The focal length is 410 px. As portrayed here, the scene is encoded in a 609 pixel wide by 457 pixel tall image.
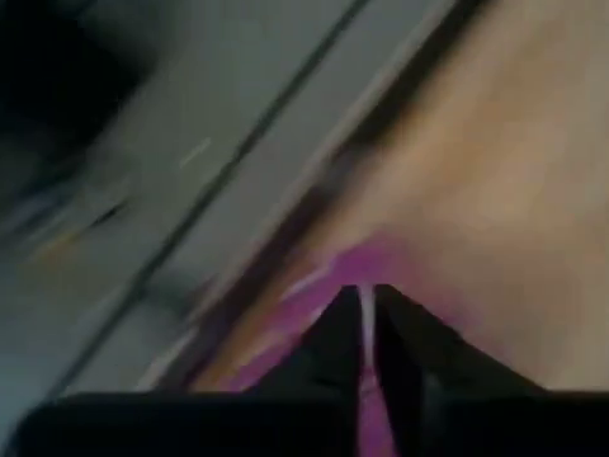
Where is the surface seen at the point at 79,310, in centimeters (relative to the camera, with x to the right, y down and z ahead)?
(-75.0, 27.3, 139.7)

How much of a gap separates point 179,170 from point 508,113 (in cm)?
133.9

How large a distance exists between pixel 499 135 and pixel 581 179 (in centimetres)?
5.8

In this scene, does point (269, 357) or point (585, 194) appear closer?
point (585, 194)

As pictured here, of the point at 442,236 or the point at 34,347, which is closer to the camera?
the point at 442,236

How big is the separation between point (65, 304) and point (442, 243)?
1457mm

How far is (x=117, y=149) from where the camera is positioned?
1.454m

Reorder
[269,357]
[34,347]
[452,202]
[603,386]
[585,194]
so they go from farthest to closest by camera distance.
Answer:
[34,347]
[269,357]
[452,202]
[585,194]
[603,386]

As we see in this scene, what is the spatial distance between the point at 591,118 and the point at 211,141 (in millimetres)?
1364

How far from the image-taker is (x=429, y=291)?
251 millimetres

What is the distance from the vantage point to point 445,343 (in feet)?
0.229

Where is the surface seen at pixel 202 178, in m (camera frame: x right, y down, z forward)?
(-0.359, -0.177, 1.473)

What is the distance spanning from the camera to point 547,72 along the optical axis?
26.1 cm

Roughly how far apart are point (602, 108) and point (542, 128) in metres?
0.033

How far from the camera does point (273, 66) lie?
150.1 centimetres

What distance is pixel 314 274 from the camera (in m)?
0.300

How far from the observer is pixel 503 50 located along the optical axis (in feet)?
0.924

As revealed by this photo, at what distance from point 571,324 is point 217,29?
1.577m

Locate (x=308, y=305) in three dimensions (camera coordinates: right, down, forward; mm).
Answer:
(4, 55, 295)

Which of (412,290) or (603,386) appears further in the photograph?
(412,290)

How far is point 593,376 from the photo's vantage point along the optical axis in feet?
0.650

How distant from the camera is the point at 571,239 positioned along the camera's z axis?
0.223 m

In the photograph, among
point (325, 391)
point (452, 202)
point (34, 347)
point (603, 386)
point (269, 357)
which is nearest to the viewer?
point (325, 391)
